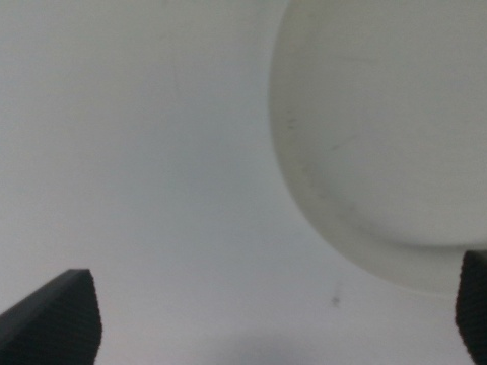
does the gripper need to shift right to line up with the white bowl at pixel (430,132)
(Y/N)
Y
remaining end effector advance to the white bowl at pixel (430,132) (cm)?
Approximately 11.3 cm
